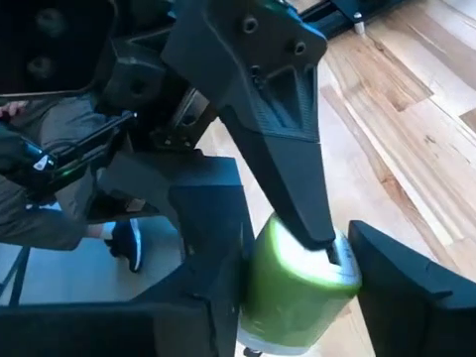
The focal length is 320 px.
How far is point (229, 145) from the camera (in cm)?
43.6
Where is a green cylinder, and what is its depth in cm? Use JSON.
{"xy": [305, 282], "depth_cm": 8.2}
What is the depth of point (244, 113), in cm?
9.8
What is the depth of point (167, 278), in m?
0.067
